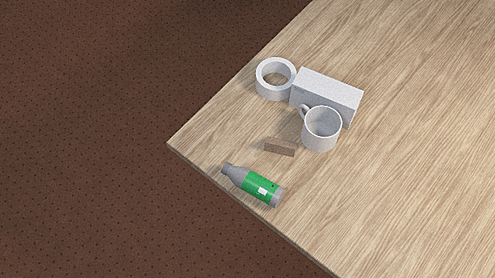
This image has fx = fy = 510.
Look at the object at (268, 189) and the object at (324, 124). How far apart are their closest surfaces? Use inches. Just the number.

5.2

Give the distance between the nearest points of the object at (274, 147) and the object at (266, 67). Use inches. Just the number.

4.1

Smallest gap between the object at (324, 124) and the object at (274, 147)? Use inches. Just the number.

0.5

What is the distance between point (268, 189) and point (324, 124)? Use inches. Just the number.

9.7

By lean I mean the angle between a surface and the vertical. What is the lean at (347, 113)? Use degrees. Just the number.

0

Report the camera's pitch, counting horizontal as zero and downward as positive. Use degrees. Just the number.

62

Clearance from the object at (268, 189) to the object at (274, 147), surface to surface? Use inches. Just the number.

2.9

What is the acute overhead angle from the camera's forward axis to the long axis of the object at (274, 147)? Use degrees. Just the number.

77

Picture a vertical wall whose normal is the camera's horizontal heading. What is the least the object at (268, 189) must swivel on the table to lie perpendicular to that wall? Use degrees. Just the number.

60

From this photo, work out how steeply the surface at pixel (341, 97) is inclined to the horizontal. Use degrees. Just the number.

0

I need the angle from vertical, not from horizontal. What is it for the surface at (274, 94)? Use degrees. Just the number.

0

